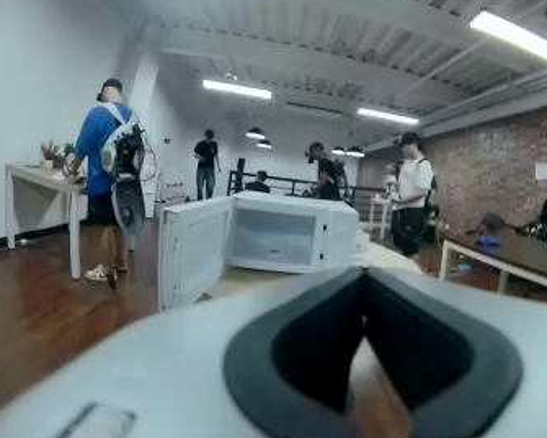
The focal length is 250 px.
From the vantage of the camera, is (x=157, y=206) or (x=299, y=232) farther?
(x=157, y=206)

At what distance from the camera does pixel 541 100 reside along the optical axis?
5.353 feet

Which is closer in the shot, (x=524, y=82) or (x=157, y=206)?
(x=524, y=82)

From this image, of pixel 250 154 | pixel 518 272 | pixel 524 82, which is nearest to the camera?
pixel 518 272

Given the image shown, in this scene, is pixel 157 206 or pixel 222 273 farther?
pixel 157 206

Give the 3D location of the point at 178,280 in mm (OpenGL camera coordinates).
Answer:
(-211, -138, -582)

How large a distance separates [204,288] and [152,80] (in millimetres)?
3850

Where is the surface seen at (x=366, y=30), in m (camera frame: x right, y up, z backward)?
(0.981, 2.207, -2.194)

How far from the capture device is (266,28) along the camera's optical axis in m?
2.67

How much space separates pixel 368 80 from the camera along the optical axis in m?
3.00

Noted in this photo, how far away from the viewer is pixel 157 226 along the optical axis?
4.15 metres

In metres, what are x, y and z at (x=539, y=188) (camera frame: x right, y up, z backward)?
(3.172, 0.143, -1.893)

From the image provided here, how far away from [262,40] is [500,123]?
3880 mm

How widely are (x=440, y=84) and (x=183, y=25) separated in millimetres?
4107

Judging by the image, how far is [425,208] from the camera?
2088 millimetres

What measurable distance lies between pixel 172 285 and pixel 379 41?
3.28 metres

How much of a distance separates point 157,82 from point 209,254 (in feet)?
13.99

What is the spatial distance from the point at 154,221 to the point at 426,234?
4131 mm

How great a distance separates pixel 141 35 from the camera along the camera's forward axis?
288.0 cm

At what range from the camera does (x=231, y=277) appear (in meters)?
0.86

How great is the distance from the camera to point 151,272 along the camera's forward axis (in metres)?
2.60

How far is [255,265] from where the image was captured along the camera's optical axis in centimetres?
91.4

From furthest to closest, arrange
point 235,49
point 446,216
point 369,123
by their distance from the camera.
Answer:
1. point 369,123
2. point 446,216
3. point 235,49
